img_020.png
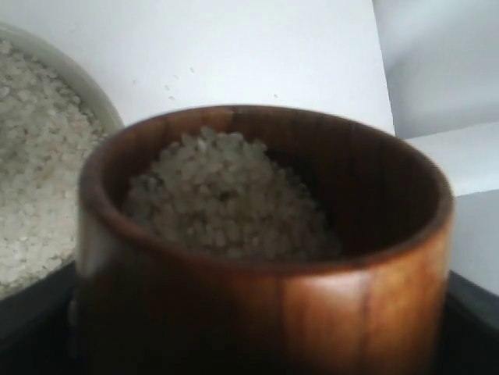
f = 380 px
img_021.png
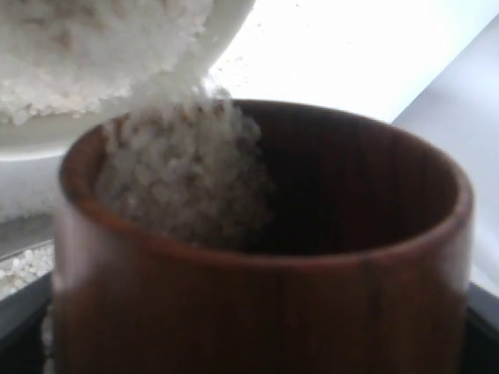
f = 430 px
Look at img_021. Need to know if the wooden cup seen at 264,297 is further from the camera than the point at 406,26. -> no
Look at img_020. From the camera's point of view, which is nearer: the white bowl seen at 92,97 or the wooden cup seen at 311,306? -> wooden cup
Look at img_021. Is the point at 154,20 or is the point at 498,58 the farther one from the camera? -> point at 498,58
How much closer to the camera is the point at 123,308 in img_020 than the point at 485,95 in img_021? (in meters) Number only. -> 0.458
